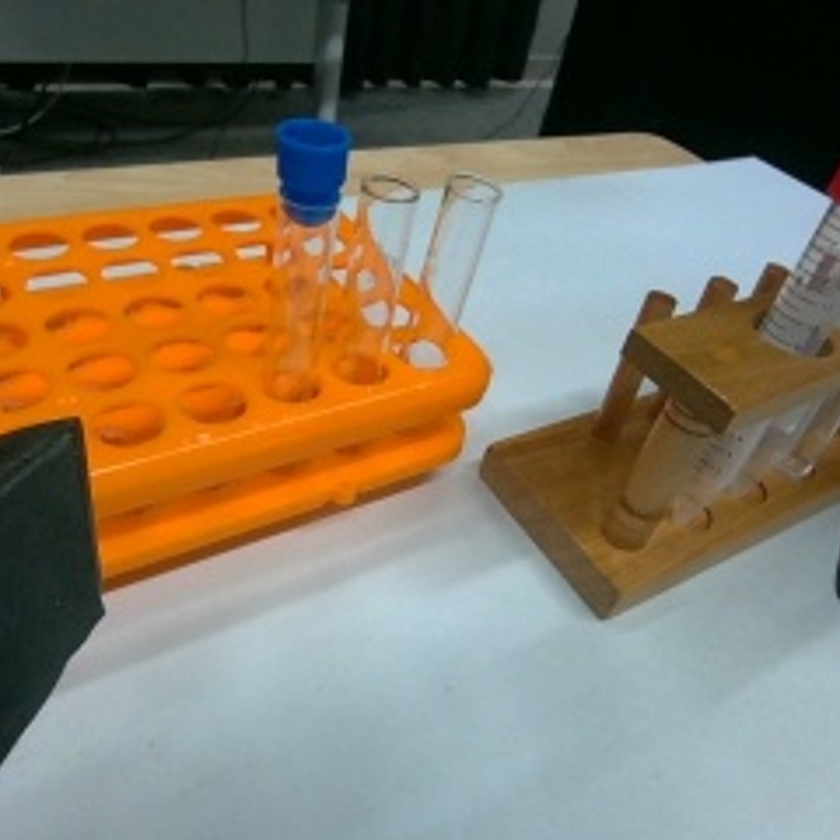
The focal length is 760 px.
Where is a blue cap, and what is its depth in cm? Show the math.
Position in the image: (309, 138)
Opposite edges: (313, 120), (313, 222)
Size in pixels = 222 - 120 = 102 px
Actual size: about 2.2 cm
Depth = focal length * actual size / size in pixels = 760 * 2.2 / 102 = 16.4 cm
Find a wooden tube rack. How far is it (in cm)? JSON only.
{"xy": [558, 470], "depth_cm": 25.5}
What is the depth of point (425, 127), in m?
2.188
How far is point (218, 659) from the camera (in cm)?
19.9
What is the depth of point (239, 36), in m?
1.650
